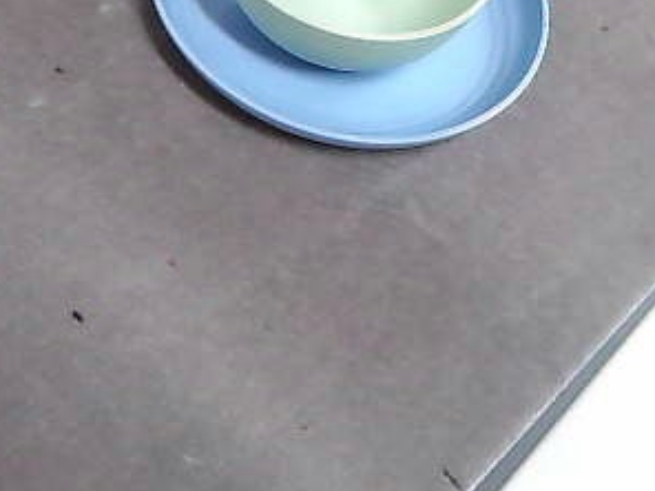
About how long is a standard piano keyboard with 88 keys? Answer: A standard 88-key piano keyboard is about 1.2 metres long.
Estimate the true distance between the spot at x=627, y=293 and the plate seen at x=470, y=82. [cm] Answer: 12.4 cm
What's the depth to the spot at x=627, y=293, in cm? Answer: 45.2 cm
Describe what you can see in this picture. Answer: A pale green bowl sits in a blue plate at the top of a grey, speckled tabletop, with a bright white area beyond the table's edge at the lower right.
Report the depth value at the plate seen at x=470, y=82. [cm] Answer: 48.5 cm
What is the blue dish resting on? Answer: The blue dish is resting on a grey surface that looks like a tabletop.
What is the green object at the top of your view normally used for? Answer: It is normally used for holding food, such as soup or cereal.
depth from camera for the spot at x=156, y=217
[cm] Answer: 42.5 cm
